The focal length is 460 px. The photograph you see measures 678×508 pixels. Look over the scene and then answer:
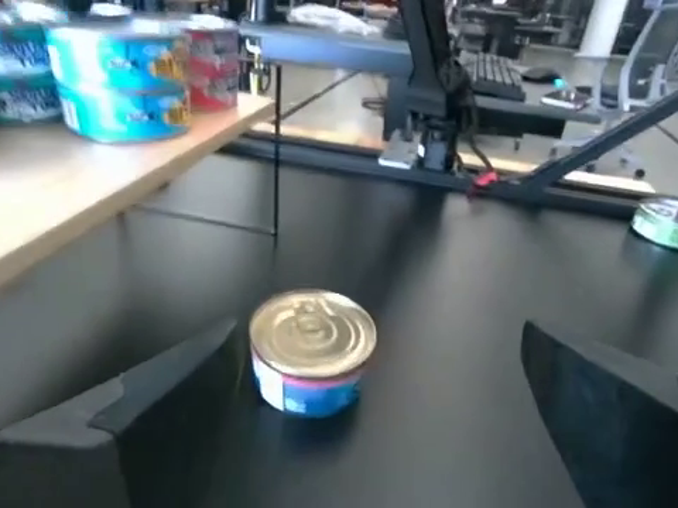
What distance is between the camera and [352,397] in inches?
12.11

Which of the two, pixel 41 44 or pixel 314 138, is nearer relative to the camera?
pixel 41 44

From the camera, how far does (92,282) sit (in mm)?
407

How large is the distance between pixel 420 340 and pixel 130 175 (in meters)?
0.247

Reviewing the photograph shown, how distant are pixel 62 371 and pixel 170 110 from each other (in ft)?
0.643

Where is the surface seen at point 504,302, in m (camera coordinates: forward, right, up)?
(0.428, 0.156, -0.046)

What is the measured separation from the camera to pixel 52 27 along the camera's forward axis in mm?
274

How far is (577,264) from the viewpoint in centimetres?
50.1

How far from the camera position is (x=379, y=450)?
0.284m

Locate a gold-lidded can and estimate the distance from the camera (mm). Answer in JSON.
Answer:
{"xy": [312, 352], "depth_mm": 295}

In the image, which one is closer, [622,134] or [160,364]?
[160,364]

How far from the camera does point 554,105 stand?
0.896 m

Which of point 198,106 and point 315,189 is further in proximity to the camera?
point 315,189

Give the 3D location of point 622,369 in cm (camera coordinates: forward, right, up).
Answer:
(7.6, 4.8, -2.0)

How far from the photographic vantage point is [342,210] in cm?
56.7

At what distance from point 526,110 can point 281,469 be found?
0.848 metres

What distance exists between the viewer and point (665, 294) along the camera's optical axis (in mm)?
462

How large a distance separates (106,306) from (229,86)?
0.689 feet
